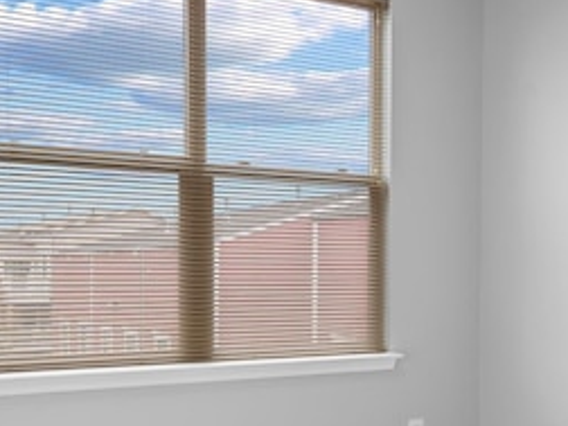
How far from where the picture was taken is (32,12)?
8.46ft

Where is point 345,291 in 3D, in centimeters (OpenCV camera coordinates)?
(28, 37, 313)

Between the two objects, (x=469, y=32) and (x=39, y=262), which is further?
(x=469, y=32)

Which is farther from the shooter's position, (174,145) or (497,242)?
(497,242)

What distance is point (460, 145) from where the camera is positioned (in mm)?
3434

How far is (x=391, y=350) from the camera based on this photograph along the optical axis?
317cm

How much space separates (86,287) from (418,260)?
1.57 m

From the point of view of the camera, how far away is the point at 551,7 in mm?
3190

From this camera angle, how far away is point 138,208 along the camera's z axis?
8.87 feet

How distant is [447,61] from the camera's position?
11.3 feet

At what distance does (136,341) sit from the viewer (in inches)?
104

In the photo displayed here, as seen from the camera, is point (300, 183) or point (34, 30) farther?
point (300, 183)

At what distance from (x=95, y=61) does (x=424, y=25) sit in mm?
1591

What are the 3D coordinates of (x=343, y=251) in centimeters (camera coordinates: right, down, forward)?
(27, 19, 314)

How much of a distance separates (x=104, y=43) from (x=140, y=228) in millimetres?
732

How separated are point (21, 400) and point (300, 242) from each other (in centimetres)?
135

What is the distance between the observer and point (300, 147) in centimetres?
309

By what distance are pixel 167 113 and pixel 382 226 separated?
1124 millimetres

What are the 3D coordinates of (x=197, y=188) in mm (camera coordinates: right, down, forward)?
(-365, -95, 2829)

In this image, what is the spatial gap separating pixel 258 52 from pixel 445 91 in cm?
98

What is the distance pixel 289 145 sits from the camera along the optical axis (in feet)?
10.0
